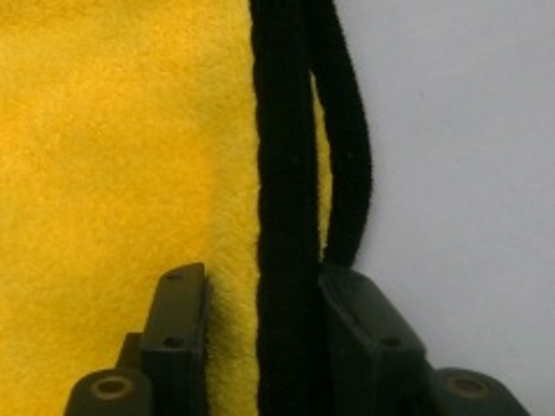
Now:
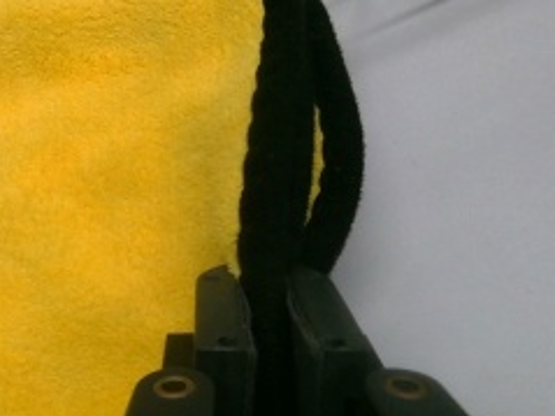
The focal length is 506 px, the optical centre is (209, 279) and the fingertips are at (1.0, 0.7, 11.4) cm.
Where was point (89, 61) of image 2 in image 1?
[40, 3]
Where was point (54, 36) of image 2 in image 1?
out of view
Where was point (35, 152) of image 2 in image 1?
out of view
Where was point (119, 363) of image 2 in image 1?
[88, 351]
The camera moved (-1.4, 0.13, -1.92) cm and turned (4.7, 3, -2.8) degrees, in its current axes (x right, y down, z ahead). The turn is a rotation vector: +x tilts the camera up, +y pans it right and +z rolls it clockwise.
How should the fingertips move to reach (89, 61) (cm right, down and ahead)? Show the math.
Match in image 1: (40, 3)
Lens distortion: small
Corrected for the turn = (40, 3) rotated by (-4.7, -3, 2.8) degrees = (30, 42)
Parallax in x = 30 − 89 = -59 px
Pixels from centre = 30 − 209 = -179 px
Depth = (focal length × move right − pixels from centre × move ahead) ÷ parallax = (506 × (-1.4) − (-179) × (-1.92)) ÷ (-59) = (-708.4 − 343.68) ÷ (-59) = -1052.08 ÷ (-59) = 17.8 cm
Right of the camera = (x − centre x) × depth ÷ focal length = (89 − 209) × 17.8 ÷ 506 = -4.2 cm
Down from the camera = (y − centre y) × depth ÷ focal length = (61 − 279) × 17.8 ÷ 506 = -7.7 cm
Offset = (right, down, depth) − fingertips = (-4.2, -7.7, 17.8) − (1.0, 0.7, 11.4) = (-5.2, -8.4, 6.4) cm
Is that point where the fingertips would close? no
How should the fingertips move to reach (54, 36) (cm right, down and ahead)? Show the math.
Match in image 1: out of view, so can't triangulate
Estimated depth ≈ 17.7 cm
Right of the camera = (x − centre x) × depth ÷ focal length = (54 − 209) × 17.7 ÷ 506 = -5.4 cm
Down from the camera = (y − centre y) × depth ÷ focal length = (36 − 279) × 17.7 ÷ 506 = -8.5 cm
Offset = (right, down, depth) − fingertips = (-5.4, -8.5, 17.7) − (1.0, 0.7, 11.4) = (-6.4, -9.2, 6.3) cm
Is that point where the fingertips would close? no
